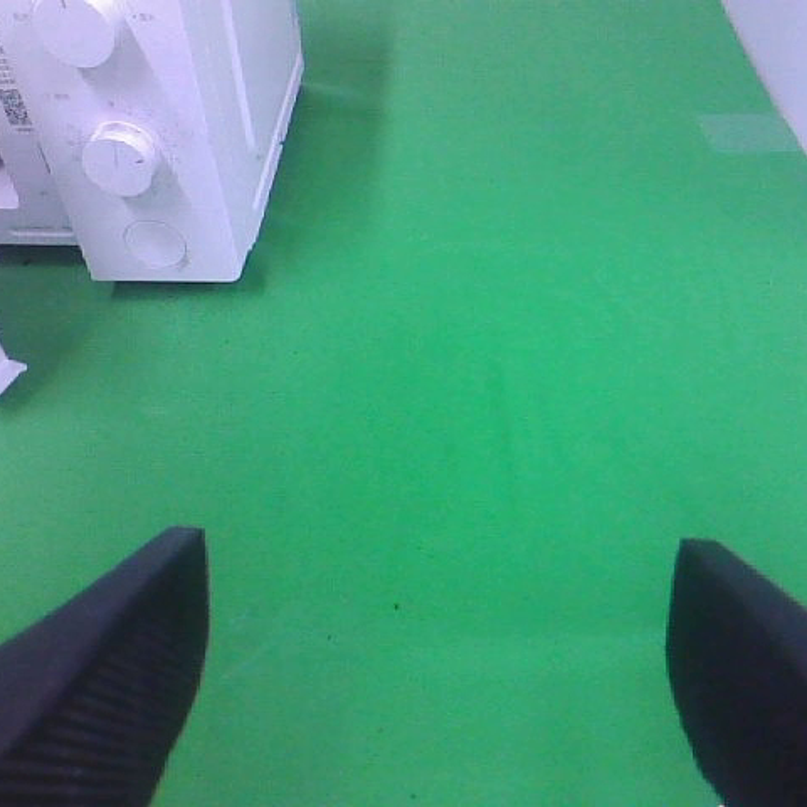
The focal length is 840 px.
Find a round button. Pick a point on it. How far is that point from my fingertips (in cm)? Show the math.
Where the fingertips would meet: pixel (449, 590), depth ≈ 12.0 cm
Round button: pixel (74, 29), depth ≈ 39.1 cm
Forward = object depth - fingertip depth = 39.1 - 12.0 = 27.1 cm
Right of the fingertips ≈ -17.2 cm
Down from the fingertips ≈ -18.9 cm
Total distance = √(forward² + right² + down²) = √(27.1² + (-17.2)² + (-18.9)²) = 37.2 cm
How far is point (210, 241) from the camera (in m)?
0.497
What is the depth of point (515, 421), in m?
0.462
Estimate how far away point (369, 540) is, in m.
0.411
